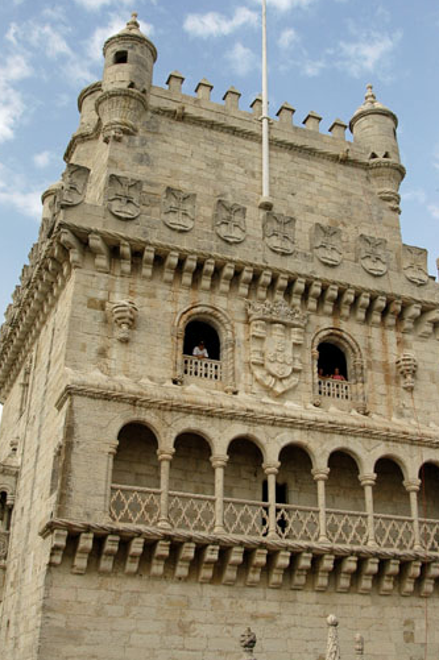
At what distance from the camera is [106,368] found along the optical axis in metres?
18.5

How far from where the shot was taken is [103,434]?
56.6ft

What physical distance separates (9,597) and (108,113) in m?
12.4

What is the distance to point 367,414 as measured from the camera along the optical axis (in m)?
20.5

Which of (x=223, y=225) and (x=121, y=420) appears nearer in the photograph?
(x=121, y=420)

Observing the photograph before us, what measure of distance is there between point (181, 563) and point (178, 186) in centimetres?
977

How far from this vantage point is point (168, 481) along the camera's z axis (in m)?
17.5

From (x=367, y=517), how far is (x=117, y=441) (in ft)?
19.7

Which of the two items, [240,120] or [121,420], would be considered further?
[240,120]

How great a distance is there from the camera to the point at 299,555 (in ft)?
58.8

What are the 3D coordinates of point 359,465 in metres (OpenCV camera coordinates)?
(3.27, 3.17, 19.48)

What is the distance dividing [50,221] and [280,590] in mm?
10759

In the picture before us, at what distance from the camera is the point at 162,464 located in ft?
57.7

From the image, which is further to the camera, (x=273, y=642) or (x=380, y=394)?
(x=380, y=394)

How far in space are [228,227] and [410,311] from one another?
5.40 m

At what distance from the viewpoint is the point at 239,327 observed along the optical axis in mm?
20222

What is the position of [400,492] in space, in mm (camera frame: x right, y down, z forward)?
(4520, 4055, 20862)

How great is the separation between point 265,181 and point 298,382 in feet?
19.5

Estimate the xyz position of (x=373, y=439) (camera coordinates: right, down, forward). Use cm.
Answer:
(365, 259, 1970)

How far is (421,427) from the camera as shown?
20673 mm

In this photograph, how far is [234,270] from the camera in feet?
66.5
